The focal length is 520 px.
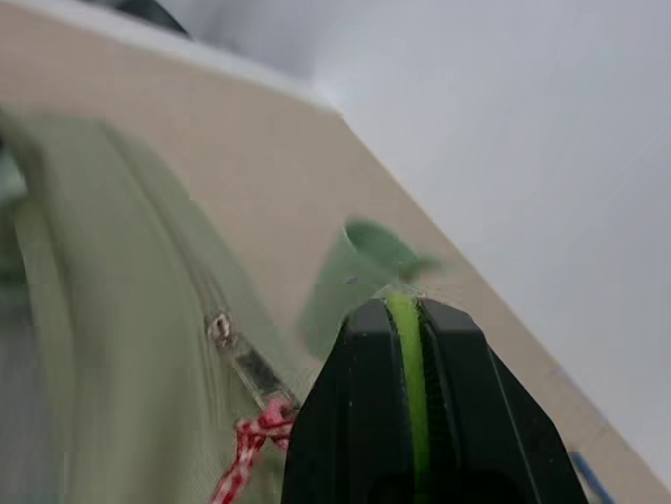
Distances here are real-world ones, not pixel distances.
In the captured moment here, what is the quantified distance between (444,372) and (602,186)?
1.991ft

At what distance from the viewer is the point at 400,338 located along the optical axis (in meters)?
0.08

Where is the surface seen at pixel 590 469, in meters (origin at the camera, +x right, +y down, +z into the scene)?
(0.251, 0.214, 0.494)

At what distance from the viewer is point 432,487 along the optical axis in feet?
0.22

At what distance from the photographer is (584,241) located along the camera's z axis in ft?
1.98

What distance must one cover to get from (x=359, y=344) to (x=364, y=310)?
0.01 m

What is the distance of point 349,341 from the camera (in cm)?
7.6

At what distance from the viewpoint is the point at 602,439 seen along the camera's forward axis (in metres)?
0.55

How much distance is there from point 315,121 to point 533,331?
1.559ft

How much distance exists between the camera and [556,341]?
2.034 ft

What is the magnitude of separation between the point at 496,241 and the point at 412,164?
0.18 m

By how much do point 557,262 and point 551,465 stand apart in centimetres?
61.4

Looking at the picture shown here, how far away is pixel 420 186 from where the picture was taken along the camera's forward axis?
2.527 ft

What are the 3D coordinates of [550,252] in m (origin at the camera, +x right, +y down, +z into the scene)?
(0.265, 0.000, 0.631)

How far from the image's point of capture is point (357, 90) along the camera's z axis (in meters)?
0.87

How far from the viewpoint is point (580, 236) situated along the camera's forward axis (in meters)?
0.61

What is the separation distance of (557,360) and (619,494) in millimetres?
168

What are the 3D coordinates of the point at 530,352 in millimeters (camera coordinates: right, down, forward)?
(234, 121, 610)
